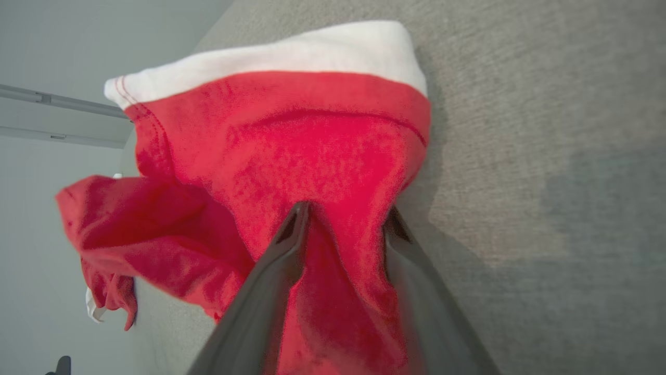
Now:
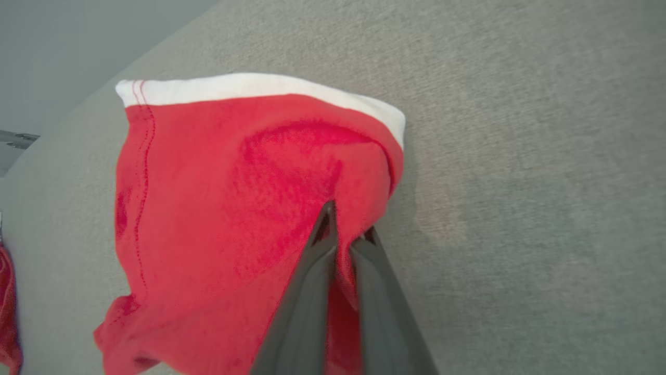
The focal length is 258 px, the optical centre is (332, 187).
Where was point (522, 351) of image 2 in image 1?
out of view
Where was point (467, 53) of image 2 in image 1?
out of view
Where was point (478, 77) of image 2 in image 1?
out of view
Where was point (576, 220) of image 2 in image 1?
out of view
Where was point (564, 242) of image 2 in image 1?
out of view
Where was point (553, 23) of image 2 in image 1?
out of view
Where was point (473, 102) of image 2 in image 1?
out of view
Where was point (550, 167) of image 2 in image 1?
out of view
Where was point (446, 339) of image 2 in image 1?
out of view
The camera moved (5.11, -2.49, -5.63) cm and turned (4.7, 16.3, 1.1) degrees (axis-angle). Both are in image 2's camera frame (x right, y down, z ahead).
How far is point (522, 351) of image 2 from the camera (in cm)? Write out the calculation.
Match in image 1: out of view, so can't triangulate
Estimated depth ≈ 11.2 cm
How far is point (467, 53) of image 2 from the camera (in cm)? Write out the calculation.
Match in image 1: out of view, so can't triangulate
Estimated depth ≈ 13.3 cm
